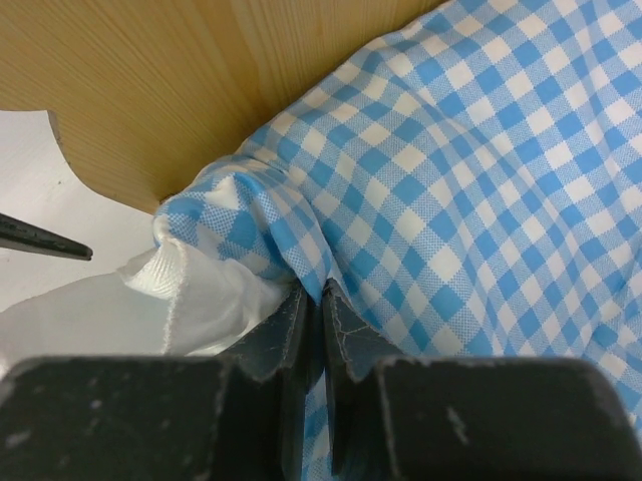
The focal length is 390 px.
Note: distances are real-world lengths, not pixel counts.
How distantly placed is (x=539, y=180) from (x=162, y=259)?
0.176m

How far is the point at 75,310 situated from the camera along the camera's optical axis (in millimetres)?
137

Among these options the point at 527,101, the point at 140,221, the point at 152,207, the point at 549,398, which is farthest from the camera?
the point at 140,221

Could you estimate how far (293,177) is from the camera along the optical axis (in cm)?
17.0

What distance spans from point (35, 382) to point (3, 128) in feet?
1.390

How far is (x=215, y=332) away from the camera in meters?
0.132

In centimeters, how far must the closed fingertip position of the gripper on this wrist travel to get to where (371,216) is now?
3.8

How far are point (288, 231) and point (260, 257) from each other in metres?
0.017

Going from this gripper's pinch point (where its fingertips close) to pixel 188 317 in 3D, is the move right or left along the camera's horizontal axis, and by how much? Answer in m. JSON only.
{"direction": "left", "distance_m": 0.042}

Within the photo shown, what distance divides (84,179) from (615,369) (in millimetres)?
258

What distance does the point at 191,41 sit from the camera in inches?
5.40

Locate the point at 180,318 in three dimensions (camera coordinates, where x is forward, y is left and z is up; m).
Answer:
(0.127, 0.046, -0.025)

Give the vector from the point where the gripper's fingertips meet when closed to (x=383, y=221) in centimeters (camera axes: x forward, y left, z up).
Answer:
(1.2, -2.8, 2.5)

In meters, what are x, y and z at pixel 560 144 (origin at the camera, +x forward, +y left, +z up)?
(0.189, -0.117, 0.047)

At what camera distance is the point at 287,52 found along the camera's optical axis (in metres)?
0.173

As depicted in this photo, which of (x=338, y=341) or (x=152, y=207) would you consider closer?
(x=338, y=341)

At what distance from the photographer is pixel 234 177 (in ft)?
0.411

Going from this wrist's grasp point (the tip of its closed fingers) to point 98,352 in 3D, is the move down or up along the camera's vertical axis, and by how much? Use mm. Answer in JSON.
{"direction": "down", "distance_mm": 23}

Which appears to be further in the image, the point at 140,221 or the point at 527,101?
the point at 140,221

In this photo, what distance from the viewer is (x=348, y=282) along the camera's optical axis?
6.34 inches

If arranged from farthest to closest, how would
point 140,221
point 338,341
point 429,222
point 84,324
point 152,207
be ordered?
point 140,221
point 152,207
point 429,222
point 84,324
point 338,341

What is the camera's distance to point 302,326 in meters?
0.101

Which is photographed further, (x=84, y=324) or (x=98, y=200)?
(x=98, y=200)

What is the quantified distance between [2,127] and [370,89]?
13.91 inches

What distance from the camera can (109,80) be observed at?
5.18 inches

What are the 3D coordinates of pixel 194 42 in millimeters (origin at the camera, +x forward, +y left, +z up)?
(138, 45, 71)

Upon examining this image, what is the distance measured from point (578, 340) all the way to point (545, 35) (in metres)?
0.146
